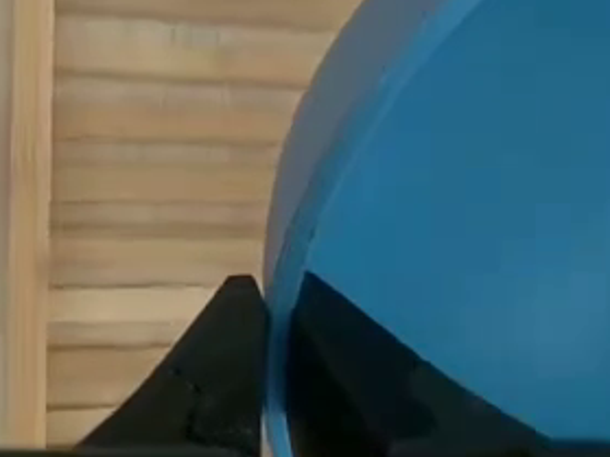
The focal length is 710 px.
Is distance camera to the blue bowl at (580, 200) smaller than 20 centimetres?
yep
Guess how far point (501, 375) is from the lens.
15.4 centimetres
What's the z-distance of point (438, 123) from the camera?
12.6 centimetres
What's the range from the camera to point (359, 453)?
6.4 centimetres
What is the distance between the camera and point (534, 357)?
15.5 centimetres
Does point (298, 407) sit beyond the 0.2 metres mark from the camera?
nope
